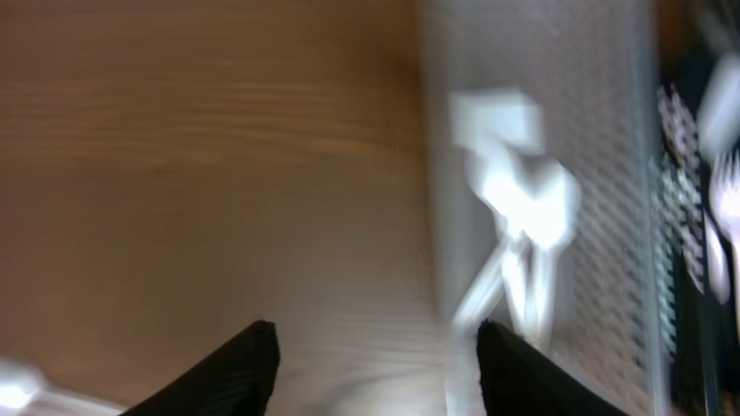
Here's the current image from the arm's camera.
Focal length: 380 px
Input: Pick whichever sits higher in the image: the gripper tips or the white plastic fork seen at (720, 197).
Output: the white plastic fork seen at (720, 197)
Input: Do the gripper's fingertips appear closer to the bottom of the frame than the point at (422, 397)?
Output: no
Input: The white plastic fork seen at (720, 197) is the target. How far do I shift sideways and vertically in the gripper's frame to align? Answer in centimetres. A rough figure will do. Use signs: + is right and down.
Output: [+29, +6]
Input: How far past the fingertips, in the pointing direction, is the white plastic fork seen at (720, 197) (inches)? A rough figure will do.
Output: 8
